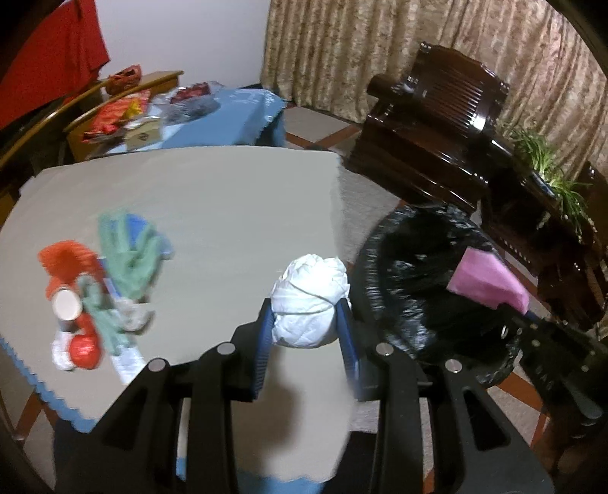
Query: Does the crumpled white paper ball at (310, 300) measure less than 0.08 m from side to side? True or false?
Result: true
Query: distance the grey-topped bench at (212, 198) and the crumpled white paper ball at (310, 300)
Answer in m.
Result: 0.363 m
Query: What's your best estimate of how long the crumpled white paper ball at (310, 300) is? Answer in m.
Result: 0.051 m
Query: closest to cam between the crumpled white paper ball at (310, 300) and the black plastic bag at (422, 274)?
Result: the crumpled white paper ball
